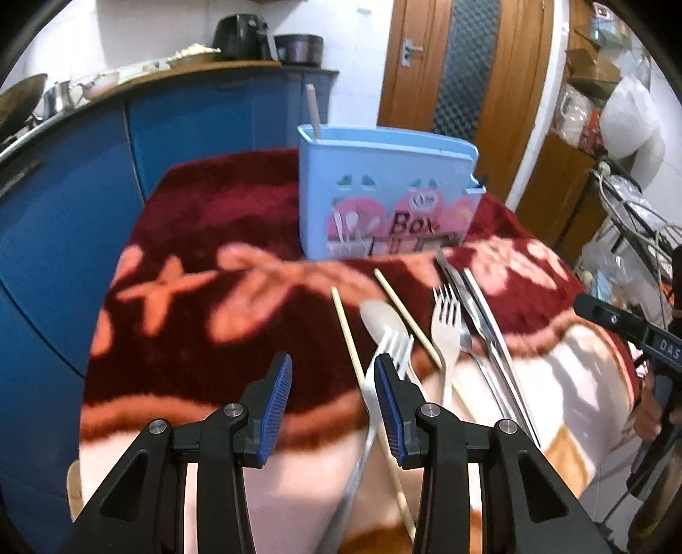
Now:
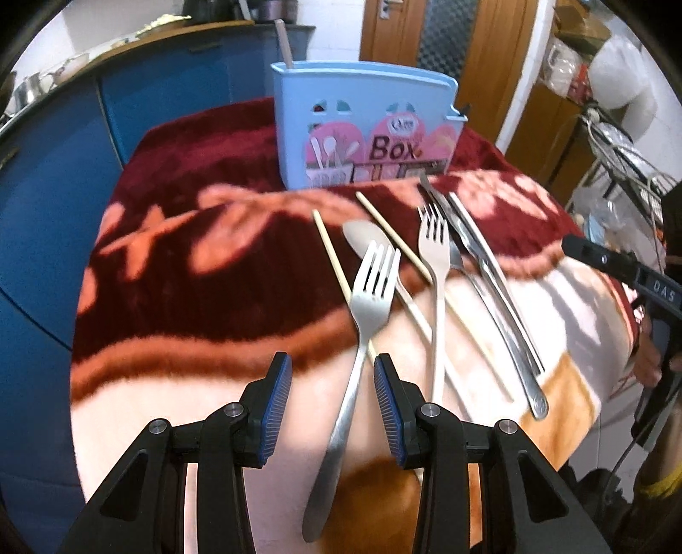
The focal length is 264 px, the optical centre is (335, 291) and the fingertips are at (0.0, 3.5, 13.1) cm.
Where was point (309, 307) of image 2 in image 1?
[323, 388]
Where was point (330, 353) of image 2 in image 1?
[341, 434]
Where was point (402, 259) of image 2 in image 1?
[415, 344]
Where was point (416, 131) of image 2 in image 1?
[436, 205]
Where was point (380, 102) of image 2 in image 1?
[403, 178]
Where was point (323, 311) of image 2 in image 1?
[336, 393]
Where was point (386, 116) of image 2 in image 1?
[408, 192]
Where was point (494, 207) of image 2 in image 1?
[506, 281]
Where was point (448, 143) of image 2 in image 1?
[465, 215]
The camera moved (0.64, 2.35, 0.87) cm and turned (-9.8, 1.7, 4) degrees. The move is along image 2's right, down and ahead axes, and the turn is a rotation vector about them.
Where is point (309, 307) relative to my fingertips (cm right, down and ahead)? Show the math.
Match in image 1: (323, 388)
Lens distortion: too large to triangulate
Depth by eye: about 15.2 cm
Right of the camera = (x - centre x) * depth / focal length = (309 - 335) * 15.2 / 264 = -1.5 cm
Down from the camera = (y - centre y) * depth / focal length = (307 - 291) * 15.2 / 264 = 0.9 cm
From the fingertips = (right, down, depth) - fingertips = (-1.5, 0.9, 15.2) - (0.0, 3.5, 13.1) = (-1.5, -2.6, 2.1) cm
Would closing now pinch that exact spot? no
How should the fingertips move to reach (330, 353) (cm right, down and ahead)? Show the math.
Match in image 1: (341, 434)
Lens distortion: too large to triangulate
Depth by eye: about 13.9 cm
Right of the camera = (x - centre x) * depth / focal length = (330 - 335) * 13.9 / 264 = -0.3 cm
Down from the camera = (y - centre y) * depth / focal length = (353 - 291) * 13.9 / 264 = 3.3 cm
From the fingertips = (right, down, depth) - fingertips = (-0.3, 3.3, 13.9) - (0.0, 3.5, 13.1) = (-0.3, -0.2, 0.8) cm
Would closing now pinch that exact spot? maybe
